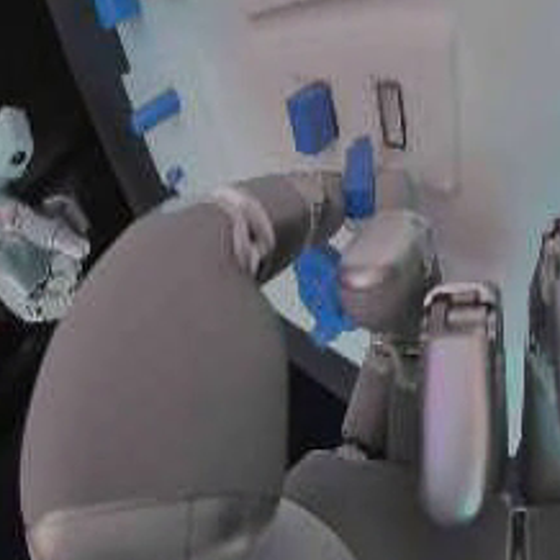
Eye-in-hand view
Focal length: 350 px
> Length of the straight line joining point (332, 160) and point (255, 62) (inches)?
around 2.5 in
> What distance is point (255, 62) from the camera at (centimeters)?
around 17.6 cm
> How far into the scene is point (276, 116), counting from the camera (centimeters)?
around 18.7 cm
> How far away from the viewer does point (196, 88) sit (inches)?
around 9.3 in
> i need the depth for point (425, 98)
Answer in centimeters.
around 11.5 cm
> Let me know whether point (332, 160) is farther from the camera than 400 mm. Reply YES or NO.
NO
